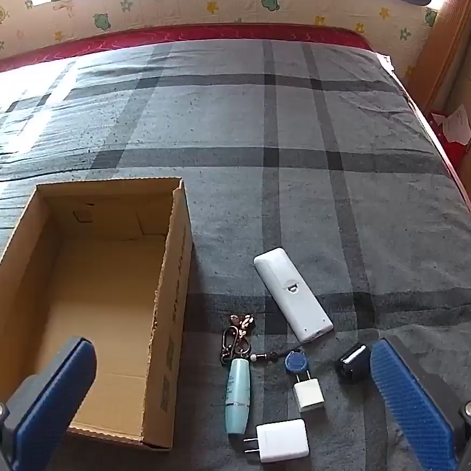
Question: From where this photo was taken, how far away is the pale blue tube at (237,396)? Round it.
Answer: 33 centimetres

Question: I'm curious how wide the white remote at (294,295) is. Round it.
Answer: 4 centimetres

Question: Distance from camera: which is greater, the white remote at (294,295) or the small white plug at (307,396)?
Answer: the white remote

Question: From the camera, how far is the grey plaid bed at (296,126)? Round it.
Answer: 64 centimetres

Question: Determine whether the blue round tag at (296,363) or the larger white charger at (281,440) is closer to the camera.
Answer: the larger white charger

